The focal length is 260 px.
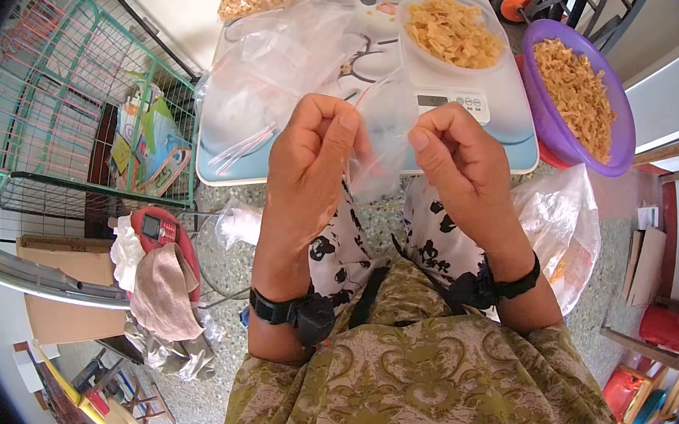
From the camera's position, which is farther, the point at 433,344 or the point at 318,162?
the point at 433,344

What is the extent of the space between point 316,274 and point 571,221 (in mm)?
506

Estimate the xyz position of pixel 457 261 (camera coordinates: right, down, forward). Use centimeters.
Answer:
(19.5, 8.4, 39.3)

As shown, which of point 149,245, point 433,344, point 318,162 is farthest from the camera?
point 149,245

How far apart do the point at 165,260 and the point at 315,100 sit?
45.9cm

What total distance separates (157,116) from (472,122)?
3.945ft

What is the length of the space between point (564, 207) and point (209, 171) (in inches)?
25.49

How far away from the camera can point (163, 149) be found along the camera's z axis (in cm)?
87.2

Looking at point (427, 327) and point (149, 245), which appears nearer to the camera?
point (427, 327)

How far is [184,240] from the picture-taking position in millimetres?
487

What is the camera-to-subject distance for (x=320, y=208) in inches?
7.28

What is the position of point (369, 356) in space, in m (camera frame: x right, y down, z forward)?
(0.030, 0.150, 0.235)

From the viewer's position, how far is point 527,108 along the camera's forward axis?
33.4 cm

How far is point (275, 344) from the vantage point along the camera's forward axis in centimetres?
25.5

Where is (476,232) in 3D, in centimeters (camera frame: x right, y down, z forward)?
(11.1, 1.8, 18.8)

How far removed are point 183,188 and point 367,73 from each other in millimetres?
884

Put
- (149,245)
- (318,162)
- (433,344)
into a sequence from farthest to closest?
(149,245)
(433,344)
(318,162)

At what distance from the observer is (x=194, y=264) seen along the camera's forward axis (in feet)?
1.575

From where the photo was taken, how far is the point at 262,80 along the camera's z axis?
348 mm

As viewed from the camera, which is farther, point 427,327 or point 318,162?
point 427,327

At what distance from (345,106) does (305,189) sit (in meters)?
0.073

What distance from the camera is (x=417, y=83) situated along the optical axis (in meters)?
0.334

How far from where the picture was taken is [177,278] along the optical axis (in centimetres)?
43.6
